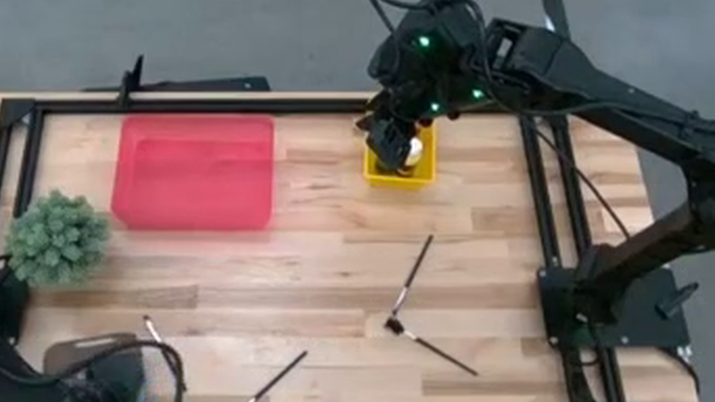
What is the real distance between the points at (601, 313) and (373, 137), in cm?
43.8
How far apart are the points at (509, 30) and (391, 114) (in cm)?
16.7
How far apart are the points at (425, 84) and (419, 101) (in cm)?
2.5
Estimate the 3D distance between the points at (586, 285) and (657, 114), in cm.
33.2
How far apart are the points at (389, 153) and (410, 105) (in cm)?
6.8
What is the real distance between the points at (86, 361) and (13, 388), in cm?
16.0
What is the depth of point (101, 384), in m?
0.752
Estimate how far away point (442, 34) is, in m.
0.687
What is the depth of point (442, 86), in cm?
74.9
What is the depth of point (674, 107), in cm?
64.6
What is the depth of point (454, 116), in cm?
77.4
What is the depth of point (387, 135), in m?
0.766
